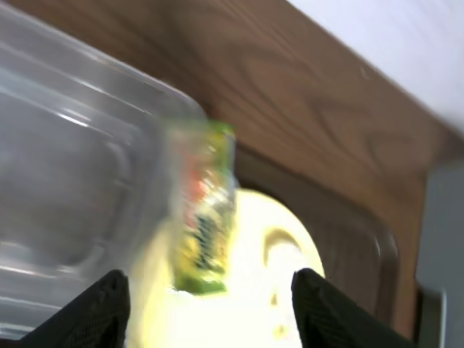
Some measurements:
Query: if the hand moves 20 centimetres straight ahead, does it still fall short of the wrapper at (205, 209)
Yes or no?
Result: No.
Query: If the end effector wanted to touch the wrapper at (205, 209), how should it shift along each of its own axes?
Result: Left by 0.2 centimetres, then down by 6.0 centimetres, then forward by 13.8 centimetres.
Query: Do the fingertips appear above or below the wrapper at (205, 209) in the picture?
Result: Below.
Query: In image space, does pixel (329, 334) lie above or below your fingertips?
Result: Below.
